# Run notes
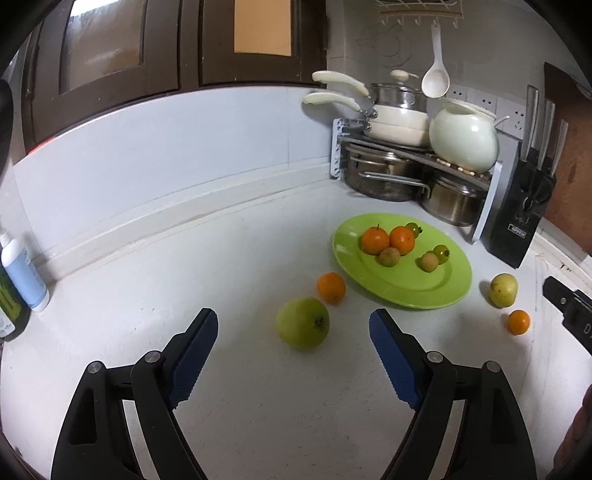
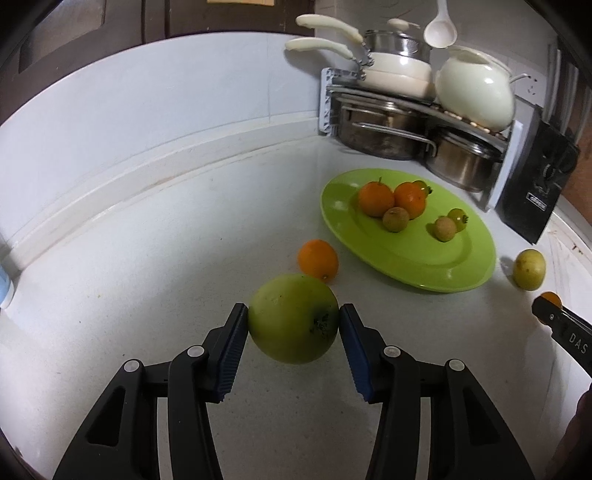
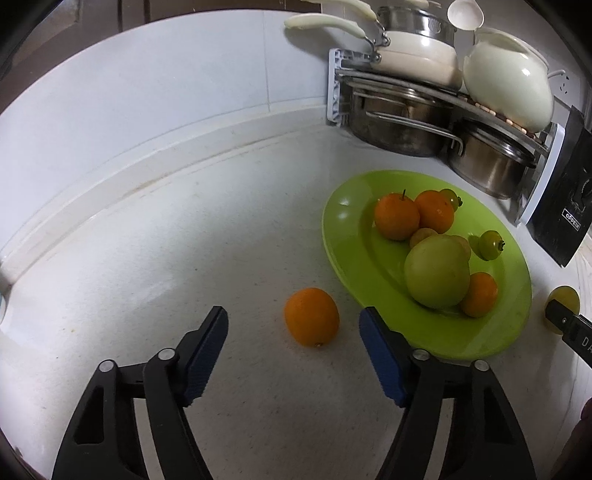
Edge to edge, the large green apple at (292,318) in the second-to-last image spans 4.4 cm.
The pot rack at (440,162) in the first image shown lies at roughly 34.8 cm from the camera.
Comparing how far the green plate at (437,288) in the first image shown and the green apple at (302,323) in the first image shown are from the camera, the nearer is the green apple.
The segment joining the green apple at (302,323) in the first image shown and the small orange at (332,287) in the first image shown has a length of 7.0 cm.
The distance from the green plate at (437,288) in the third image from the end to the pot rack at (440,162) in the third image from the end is 25.6 cm.
